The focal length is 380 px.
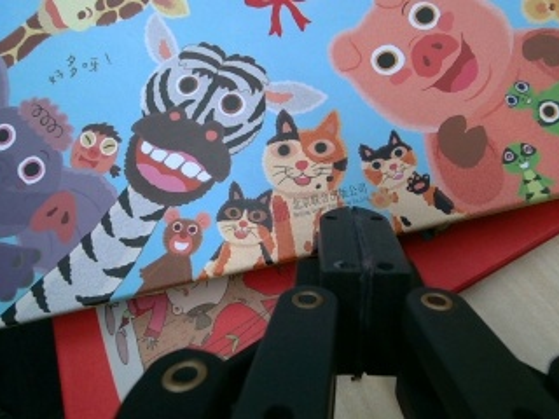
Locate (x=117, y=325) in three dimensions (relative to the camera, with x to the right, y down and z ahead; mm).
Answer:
(-52, 37, 127)

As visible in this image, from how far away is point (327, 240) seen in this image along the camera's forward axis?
8.2 cm

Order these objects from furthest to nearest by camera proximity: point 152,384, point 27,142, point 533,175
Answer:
1. point 27,142
2. point 533,175
3. point 152,384

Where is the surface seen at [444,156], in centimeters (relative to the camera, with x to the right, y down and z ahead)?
(4.6, -1.5, 10.2)

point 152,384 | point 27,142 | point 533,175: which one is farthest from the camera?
point 27,142

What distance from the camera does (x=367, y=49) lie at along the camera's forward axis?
0.368 ft

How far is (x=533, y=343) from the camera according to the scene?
0.105 m

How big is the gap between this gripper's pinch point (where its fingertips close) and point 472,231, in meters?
0.041

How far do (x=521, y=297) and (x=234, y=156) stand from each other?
98 mm

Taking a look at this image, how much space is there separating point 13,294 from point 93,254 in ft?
0.083

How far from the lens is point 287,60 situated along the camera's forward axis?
115mm

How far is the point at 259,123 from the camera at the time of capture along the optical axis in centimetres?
11.3

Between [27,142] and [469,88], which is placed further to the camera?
[27,142]

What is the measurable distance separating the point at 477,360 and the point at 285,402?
0.088ft

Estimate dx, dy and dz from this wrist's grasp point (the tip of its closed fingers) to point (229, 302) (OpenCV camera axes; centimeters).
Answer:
(-3.4, 2.3, 1.0)

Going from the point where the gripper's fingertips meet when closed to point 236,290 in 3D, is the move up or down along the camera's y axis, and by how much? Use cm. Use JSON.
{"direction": "down", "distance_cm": 2.0}

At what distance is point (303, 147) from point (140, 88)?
5.5 centimetres

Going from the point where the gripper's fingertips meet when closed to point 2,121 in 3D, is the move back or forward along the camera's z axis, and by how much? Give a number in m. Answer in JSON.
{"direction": "forward", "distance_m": 0.019}

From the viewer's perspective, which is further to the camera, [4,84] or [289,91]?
[4,84]

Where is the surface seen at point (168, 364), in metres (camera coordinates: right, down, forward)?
(-0.016, 0.023, 0.058)

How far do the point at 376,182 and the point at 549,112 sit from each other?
5.3 cm

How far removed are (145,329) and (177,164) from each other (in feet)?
0.174

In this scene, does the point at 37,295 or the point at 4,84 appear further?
the point at 4,84

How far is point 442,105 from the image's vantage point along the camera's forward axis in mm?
105

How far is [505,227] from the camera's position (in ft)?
0.356

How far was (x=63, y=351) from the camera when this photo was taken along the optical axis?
127 millimetres

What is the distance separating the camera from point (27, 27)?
0.139 meters
